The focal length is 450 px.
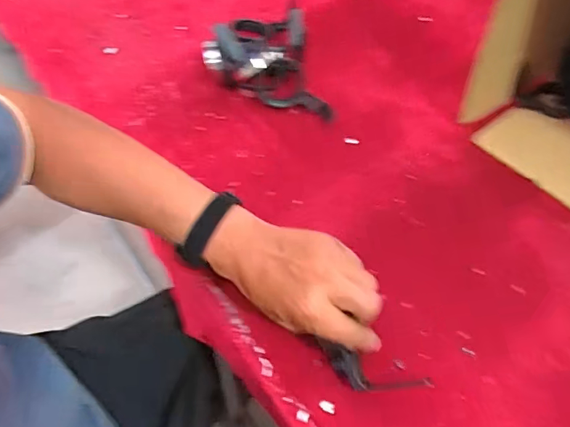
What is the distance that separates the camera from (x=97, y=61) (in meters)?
0.758

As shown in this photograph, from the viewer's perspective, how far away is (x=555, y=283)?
507 mm

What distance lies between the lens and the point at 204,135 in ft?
2.138

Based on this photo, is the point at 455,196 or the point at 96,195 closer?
the point at 96,195

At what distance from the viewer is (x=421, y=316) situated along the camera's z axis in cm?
49.0

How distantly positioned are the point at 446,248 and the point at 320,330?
0.230 meters

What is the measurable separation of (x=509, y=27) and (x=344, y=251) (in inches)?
24.00

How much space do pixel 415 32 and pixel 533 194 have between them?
0.409 m

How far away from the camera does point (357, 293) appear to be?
0.389 m

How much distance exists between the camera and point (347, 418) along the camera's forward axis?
0.425 metres

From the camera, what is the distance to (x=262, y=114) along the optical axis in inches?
26.39

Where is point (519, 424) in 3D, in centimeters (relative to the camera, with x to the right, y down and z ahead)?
(21.6, 19.1, 42.7)

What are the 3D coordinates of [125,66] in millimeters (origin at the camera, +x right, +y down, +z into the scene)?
(-273, -256, 752)

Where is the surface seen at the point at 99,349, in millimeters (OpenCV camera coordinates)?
(-231, 166, 589)

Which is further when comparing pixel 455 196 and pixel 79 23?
pixel 79 23

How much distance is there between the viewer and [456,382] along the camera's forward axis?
0.443 m

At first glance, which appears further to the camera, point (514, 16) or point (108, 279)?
point (108, 279)

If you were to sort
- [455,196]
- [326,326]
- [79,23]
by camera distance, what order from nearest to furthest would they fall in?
1. [326,326]
2. [455,196]
3. [79,23]

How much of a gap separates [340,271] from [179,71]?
511 millimetres

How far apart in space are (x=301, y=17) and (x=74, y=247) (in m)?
1.045

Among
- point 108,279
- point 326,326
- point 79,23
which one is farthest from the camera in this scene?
point 108,279

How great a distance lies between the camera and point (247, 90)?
0.699 metres

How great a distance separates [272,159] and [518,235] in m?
0.326
